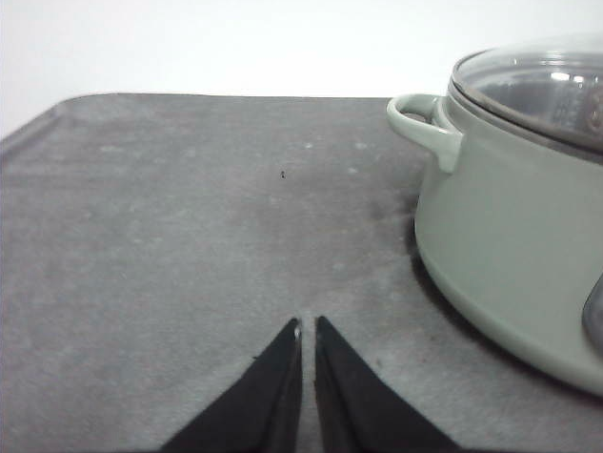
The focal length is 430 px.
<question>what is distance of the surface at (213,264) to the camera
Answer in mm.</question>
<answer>about 341 mm</answer>
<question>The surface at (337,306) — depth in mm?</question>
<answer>about 301 mm</answer>
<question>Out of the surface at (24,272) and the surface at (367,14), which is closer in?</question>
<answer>the surface at (24,272)</answer>
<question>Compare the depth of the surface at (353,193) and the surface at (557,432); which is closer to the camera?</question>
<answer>the surface at (557,432)</answer>
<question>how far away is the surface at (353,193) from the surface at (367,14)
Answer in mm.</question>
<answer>about 362 mm</answer>
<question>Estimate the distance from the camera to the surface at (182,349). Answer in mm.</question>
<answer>about 270 mm</answer>
